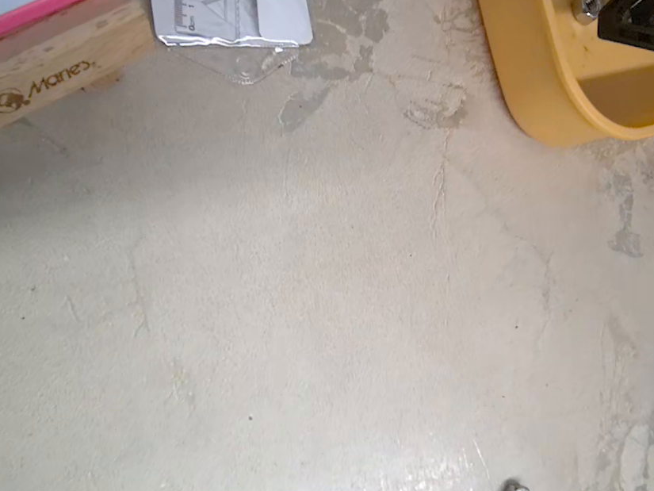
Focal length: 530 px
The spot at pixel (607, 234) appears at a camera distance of 348 millimetres.
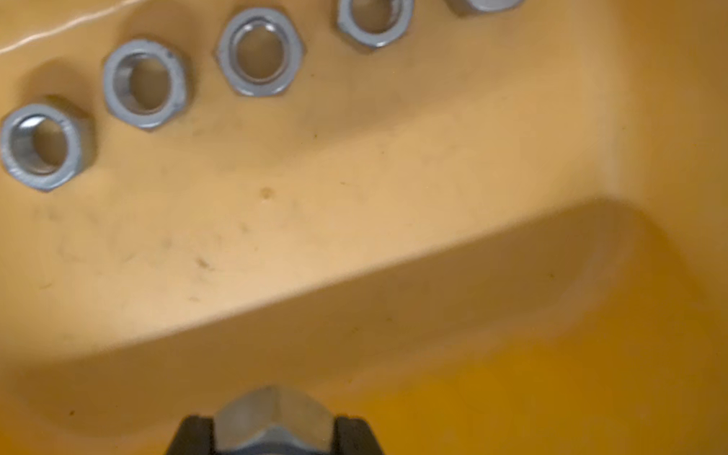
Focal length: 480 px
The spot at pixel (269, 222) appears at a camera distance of 155 millimetres.
